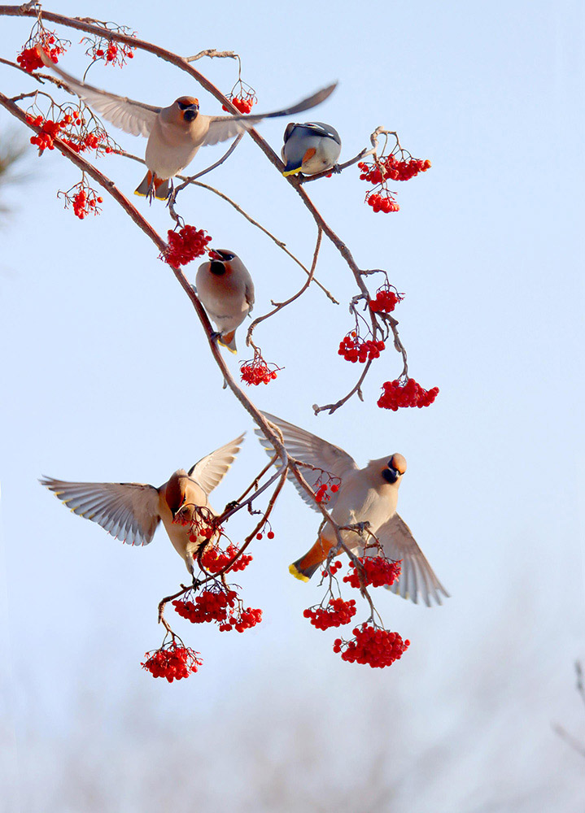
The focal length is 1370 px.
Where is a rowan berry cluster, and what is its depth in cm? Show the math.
Position in the image: (69, 131)
Edge pixels: (27, 121), (115, 142)
Apparent size = √((115 - 27)² + (142 - 121)²) = 90 px
Physical size ≈ 9.9 cm
Distance from the camera = focal length × physical size / apparent size = 1370 × 9.9 / 90 = 150.7 cm
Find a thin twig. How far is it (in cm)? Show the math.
Position in the image: (292, 297)
Edge pixels: (246, 344), (322, 232)
Apparent size = √((322 - 246)² + (344 - 232)²) = 135 px
Physical size ≈ 13.0 cm
Distance from the camera = focal length × physical size / apparent size = 1370 × 13.0 / 135 = 131.9 cm
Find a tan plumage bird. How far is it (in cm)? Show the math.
Position in the image: (171, 127)
Edge pixels: (46, 66), (320, 102)
Apparent size = √((320 - 46)² + (102 - 66)²) = 276 px
Physical size ≈ 28.6 cm
Distance from the camera = focal length × physical size / apparent size = 1370 × 28.6 / 276 = 142.0 cm
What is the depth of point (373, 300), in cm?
129.6
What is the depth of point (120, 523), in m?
1.532
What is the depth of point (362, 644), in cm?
124.5
